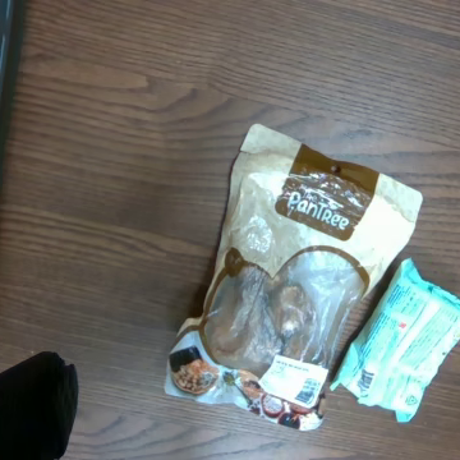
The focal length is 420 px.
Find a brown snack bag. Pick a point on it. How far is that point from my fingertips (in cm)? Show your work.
Where the fingertips would meet: pixel (266, 378), depth ~ 9.5 cm
Brown snack bag: pixel (321, 215), depth ~ 33.7 cm
Forward = object depth - fingertip depth = 33.7 - 9.5 = 24.2 cm
Right of the fingertips ~ 4.2 cm
Down from the fingertips ~ -4.7 cm
Total distance = sqrt(forward**2 + right**2 + down**2) = sqrt(24.2**2 + 4.2**2 + (-4.7)**2) = 25.0 cm
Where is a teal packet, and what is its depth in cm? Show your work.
Position in the image: (412, 332)
Edge pixels: (368, 404), (440, 288)
Span in pixels = sqrt((440 - 368)**2 + (404 - 288)**2) = 137 px
Physical span ~ 11.6 cm
Depth = focal length * physical span / span in pixels = 420 * 11.6 / 137 = 35.6 cm
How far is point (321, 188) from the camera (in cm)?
33.3
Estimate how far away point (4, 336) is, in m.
0.343
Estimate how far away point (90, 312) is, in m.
0.347
